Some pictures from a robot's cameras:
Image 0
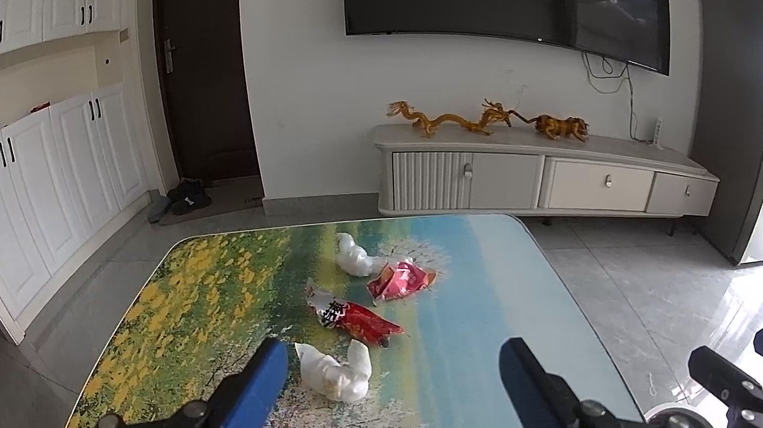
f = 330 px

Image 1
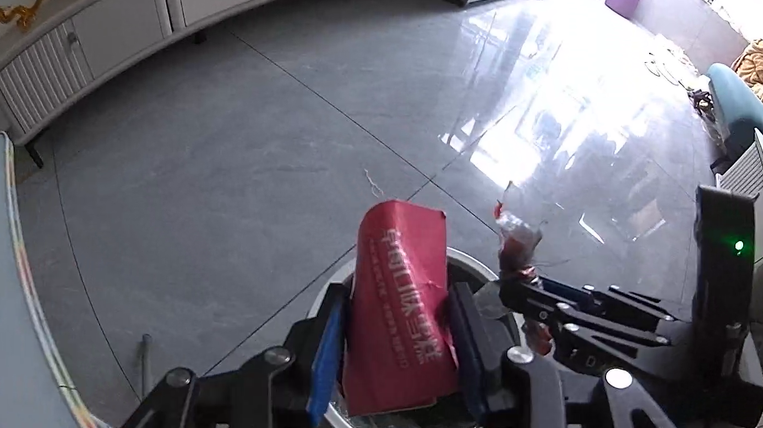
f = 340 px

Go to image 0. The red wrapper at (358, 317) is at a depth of 31.2 cm.
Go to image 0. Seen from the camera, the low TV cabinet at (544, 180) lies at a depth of 118.5 cm.
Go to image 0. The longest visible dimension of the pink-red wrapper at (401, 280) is 7.5 cm.
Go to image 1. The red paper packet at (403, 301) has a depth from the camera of 9.9 cm.
